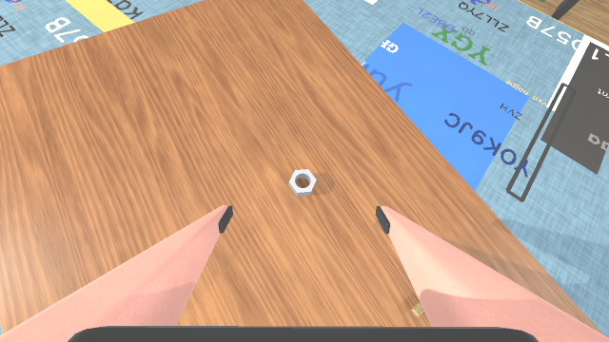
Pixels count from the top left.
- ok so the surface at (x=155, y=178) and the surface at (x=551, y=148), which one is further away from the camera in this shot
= surface at (x=551, y=148)
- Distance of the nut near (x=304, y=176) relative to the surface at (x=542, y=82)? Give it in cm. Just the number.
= 28.6
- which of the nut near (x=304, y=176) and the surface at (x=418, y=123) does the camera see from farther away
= surface at (x=418, y=123)
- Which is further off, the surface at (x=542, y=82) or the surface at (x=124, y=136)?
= surface at (x=542, y=82)
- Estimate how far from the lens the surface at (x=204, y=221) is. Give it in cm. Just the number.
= 11.4
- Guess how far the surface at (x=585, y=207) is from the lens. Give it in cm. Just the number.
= 22.1
